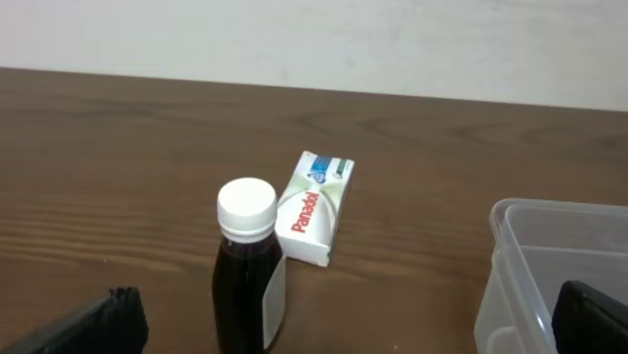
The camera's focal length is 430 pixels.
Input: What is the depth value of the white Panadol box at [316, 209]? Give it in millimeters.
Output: 348
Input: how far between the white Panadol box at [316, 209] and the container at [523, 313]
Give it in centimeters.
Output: 18.9
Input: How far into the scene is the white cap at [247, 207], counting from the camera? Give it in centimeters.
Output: 21.6
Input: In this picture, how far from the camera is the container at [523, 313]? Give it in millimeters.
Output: 183
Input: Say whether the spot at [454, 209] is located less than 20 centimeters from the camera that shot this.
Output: No.
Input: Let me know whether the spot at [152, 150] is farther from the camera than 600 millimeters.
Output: No.
